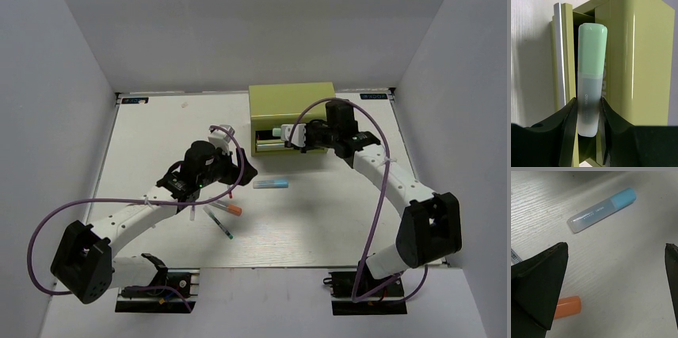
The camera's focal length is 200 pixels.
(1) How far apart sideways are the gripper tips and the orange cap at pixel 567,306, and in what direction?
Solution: Maybe 2.6 inches left.
